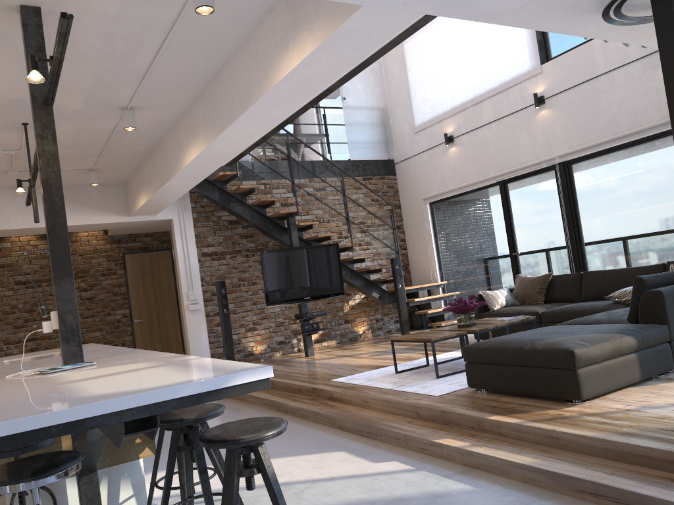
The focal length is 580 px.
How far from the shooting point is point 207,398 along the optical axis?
1.74 metres

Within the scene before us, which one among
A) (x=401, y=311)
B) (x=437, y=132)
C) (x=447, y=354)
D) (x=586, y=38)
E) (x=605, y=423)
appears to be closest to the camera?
(x=605, y=423)

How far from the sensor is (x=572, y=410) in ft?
11.3

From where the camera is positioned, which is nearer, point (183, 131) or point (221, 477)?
point (221, 477)

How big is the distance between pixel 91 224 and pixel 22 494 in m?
5.47

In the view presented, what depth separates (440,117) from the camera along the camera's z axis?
29.5 ft

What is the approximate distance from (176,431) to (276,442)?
182 cm

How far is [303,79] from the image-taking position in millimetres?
3613

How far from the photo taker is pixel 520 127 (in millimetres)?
7700

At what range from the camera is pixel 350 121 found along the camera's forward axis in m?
9.69

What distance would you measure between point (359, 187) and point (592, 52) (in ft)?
13.5

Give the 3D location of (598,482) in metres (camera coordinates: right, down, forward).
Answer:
(1.16, 0.98, 2.58)

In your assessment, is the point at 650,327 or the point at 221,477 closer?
the point at 221,477

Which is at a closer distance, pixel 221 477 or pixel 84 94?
pixel 221 477

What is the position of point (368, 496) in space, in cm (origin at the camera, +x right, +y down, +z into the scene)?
(17, 124, 309)

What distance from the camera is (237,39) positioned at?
3948 millimetres

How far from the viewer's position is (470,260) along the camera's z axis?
8856 mm

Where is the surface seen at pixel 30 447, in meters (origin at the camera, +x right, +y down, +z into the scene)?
(-1.37, 0.83, 2.61)

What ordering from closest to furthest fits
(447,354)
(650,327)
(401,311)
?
(650,327), (447,354), (401,311)

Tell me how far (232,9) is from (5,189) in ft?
16.5

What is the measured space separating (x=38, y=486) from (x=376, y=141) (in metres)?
8.56

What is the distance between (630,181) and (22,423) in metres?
6.65

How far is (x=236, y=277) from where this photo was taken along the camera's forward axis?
27.9ft
